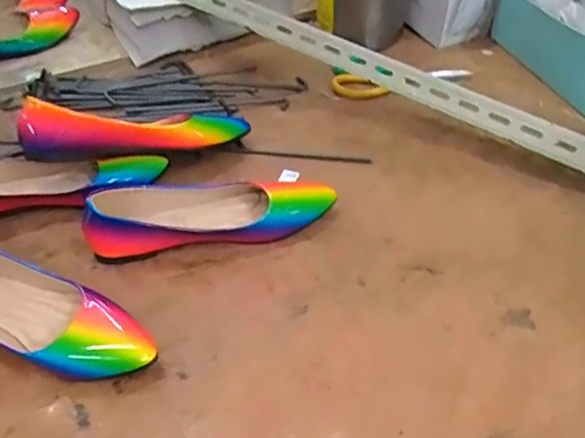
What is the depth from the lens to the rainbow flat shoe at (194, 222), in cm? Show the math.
Edges: (82, 221), (332, 206)
True size parallel to the image plane ≈ 26.2 cm
Size in the image = √((332 − 82)² + (221 − 206)²) = 250 px
Focal length ≈ 550 px
Depth = focal length × true size / size in the image = 550 × 26.2 / 250 = 57.6 cm
